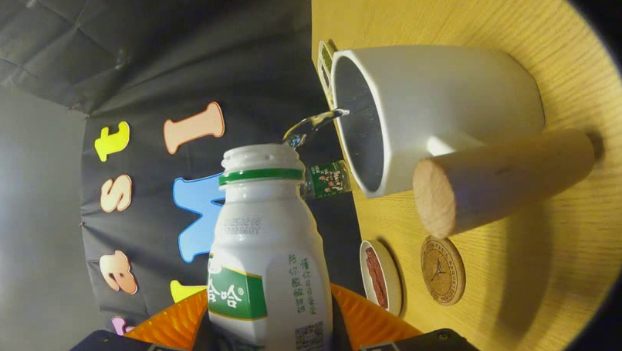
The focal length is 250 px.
- Give me the range from the camera to the surface at (x=227, y=10). Use metres.
- Maybe 0.72 metres.
- Between the white bottle at (x=270, y=277) and the small green-labelled bottle at (x=326, y=178), which is nearer the lens?
- The closer one is the white bottle.
- Of the surface at (x=234, y=106) and the surface at (x=406, y=18), which lies nearer to the camera?
- Looks like the surface at (x=406, y=18).
- am i right that the surface at (x=399, y=30) is further from camera than the surface at (x=352, y=25)
- no
